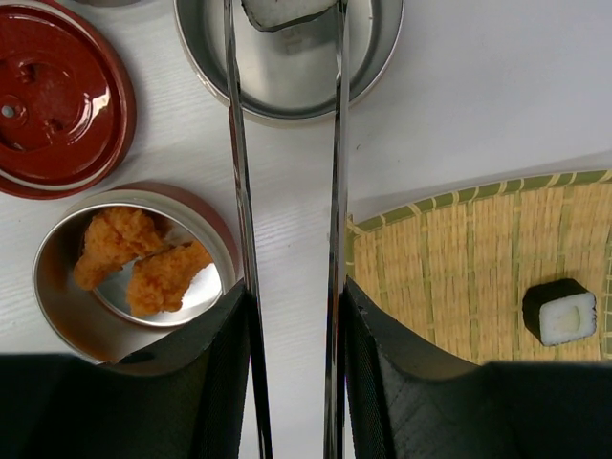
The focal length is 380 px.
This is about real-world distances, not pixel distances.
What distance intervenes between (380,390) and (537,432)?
0.042m

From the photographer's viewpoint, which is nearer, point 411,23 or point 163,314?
point 411,23

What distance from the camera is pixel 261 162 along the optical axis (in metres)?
0.250

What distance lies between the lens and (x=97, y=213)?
220 millimetres

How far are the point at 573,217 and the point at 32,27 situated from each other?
0.365 meters

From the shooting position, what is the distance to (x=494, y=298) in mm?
289

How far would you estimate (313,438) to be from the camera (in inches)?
12.98

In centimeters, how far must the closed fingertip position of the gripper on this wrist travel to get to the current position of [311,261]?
12.6

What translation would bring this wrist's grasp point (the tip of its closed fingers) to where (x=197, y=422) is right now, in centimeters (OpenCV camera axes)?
(-1.5, 1.2, -8.6)

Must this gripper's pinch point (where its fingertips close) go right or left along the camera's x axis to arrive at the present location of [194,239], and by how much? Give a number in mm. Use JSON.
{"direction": "left", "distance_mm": 69}

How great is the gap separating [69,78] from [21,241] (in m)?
0.119

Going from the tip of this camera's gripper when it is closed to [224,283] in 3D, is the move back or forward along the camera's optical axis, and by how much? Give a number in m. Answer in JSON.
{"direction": "forward", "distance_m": 0.071}

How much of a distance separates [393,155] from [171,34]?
0.518ft

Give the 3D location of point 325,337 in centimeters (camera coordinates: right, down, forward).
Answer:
(1.6, 8.2, 29.5)

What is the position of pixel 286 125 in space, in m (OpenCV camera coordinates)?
(-0.012, -0.066, 0.230)

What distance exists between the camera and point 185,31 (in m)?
0.192

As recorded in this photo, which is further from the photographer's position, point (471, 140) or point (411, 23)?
point (471, 140)

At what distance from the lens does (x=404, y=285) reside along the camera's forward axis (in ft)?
0.911

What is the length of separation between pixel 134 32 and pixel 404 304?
257mm

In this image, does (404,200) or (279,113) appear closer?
(279,113)

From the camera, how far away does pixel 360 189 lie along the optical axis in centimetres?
26.0

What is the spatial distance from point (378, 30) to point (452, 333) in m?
0.227

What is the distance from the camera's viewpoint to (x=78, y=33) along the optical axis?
213mm

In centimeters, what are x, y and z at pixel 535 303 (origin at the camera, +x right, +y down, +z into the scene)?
(17.0, 5.3, 27.5)

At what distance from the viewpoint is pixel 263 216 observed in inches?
10.33
